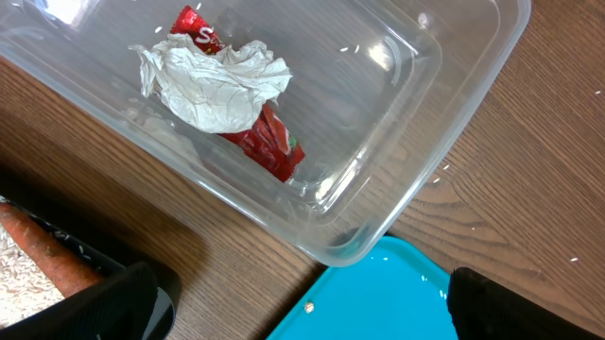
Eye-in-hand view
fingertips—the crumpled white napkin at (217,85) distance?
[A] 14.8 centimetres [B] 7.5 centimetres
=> [A]
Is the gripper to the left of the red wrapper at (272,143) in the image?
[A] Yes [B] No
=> [B]
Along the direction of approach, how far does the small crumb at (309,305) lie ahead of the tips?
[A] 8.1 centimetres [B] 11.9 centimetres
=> [B]
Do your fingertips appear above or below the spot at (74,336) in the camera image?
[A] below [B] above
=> [B]
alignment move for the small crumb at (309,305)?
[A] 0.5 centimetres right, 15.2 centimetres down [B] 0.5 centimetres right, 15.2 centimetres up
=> [A]
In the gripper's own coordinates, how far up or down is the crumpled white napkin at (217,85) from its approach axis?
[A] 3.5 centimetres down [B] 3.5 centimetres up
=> [B]
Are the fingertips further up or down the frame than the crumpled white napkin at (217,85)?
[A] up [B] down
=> [B]
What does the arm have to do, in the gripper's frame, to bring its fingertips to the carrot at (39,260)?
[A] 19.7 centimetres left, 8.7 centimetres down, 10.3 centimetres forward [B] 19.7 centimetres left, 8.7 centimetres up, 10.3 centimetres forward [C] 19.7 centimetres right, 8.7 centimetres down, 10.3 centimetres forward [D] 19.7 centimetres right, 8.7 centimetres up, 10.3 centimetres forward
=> [A]
